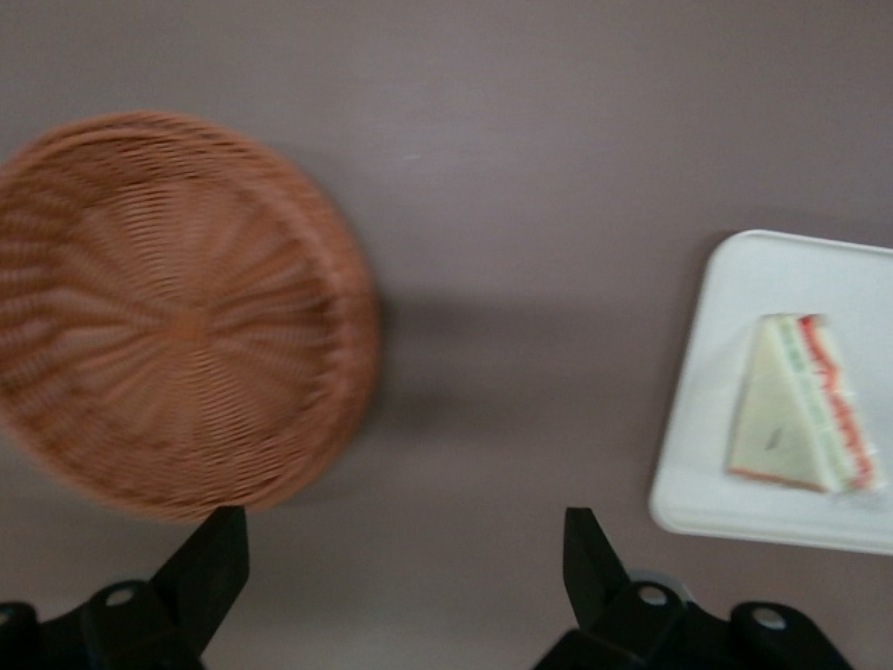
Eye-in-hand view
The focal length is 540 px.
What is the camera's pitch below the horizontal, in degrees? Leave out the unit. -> 77
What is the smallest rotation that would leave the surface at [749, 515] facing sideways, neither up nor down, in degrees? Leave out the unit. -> 90
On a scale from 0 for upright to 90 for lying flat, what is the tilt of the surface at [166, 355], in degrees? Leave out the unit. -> 88
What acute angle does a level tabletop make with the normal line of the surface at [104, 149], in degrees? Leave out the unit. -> 32
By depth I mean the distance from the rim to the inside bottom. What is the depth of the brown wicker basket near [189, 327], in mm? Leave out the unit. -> 43
